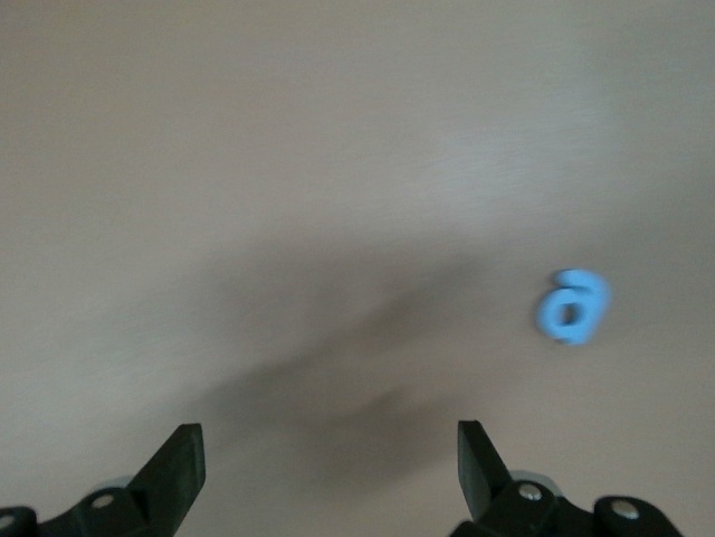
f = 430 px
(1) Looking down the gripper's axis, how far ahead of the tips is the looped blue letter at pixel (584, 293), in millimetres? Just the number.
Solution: 43
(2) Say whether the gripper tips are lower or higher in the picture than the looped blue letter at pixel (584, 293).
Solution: lower
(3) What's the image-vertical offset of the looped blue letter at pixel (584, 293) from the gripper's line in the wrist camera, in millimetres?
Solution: up: 44
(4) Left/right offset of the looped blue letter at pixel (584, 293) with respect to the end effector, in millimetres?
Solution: right: 117
